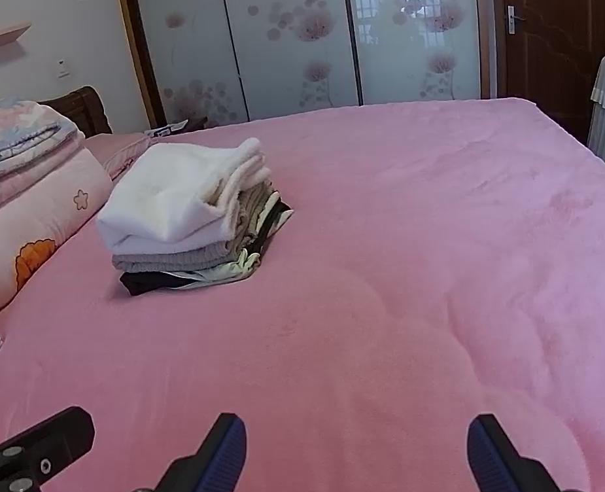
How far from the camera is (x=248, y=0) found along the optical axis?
80.61 inches

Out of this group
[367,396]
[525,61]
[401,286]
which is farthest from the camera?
[525,61]

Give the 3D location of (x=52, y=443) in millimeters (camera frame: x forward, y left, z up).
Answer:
(104, 87, -60)

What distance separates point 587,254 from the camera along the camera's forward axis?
51.5cm

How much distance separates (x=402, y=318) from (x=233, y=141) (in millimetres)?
1201

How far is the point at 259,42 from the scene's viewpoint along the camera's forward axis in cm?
218.6

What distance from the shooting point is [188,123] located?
92.25 inches

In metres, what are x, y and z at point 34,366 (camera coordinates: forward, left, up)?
(0.574, 0.487, -0.186)

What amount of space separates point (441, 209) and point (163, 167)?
0.548 metres

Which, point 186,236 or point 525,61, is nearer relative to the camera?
point 186,236

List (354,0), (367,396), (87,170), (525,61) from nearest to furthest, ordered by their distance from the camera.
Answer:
(367,396) < (87,170) < (354,0) < (525,61)

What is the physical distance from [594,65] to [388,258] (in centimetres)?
291.6

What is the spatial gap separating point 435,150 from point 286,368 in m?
0.793

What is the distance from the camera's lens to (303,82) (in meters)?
2.270

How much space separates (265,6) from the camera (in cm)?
205.4

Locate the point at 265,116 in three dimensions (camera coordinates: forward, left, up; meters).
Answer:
(2.444, 0.249, 0.821)

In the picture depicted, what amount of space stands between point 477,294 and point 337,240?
0.899ft

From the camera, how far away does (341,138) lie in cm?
124.0

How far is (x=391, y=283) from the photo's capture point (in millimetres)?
555

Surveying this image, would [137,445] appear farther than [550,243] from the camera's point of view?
No

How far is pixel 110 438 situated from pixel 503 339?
498mm

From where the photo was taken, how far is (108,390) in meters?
0.488
